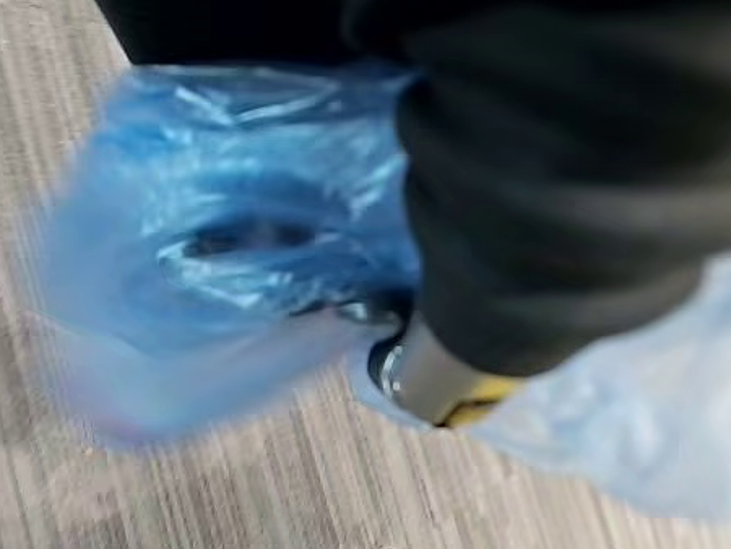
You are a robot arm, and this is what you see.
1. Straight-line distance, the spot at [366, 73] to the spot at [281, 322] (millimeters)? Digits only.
62
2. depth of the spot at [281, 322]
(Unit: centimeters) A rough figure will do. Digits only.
13
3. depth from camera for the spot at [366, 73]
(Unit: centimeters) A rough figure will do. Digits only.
9
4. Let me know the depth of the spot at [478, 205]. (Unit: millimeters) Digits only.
67
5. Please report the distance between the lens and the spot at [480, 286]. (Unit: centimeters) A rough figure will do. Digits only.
8
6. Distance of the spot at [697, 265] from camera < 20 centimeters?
Yes.
